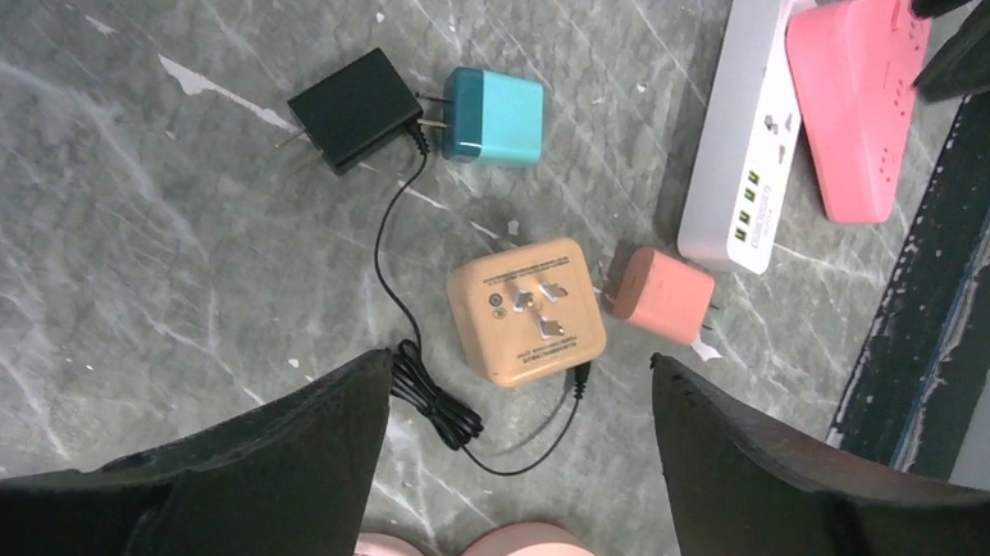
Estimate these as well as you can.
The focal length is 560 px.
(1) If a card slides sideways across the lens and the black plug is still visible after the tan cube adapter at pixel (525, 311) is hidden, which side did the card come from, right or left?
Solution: right
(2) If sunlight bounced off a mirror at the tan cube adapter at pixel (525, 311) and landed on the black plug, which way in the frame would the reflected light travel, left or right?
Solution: left
